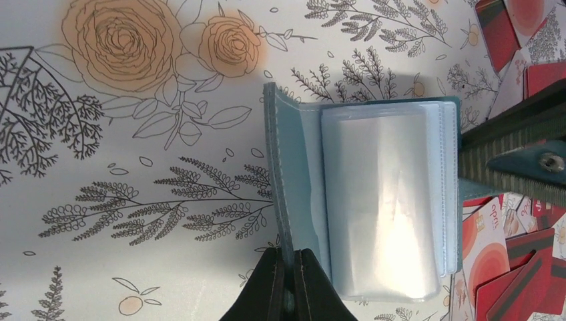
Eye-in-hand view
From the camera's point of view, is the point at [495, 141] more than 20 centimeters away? No.
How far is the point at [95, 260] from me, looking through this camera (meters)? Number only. 0.109
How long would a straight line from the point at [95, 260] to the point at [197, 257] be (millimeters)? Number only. 38
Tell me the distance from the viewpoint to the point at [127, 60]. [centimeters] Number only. 11.0
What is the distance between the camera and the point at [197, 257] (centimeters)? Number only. 12.6
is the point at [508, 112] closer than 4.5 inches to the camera No.
